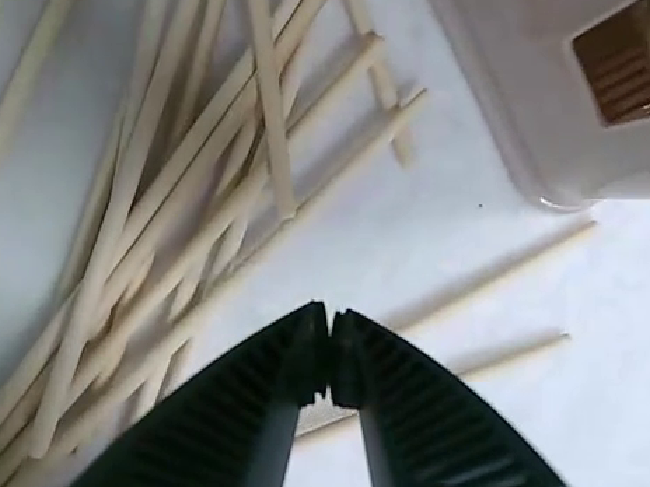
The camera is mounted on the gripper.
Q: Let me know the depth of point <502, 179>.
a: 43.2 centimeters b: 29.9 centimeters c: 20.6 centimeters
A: c
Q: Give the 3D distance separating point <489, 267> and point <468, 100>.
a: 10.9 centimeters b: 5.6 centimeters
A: b
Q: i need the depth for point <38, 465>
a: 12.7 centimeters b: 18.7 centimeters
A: b
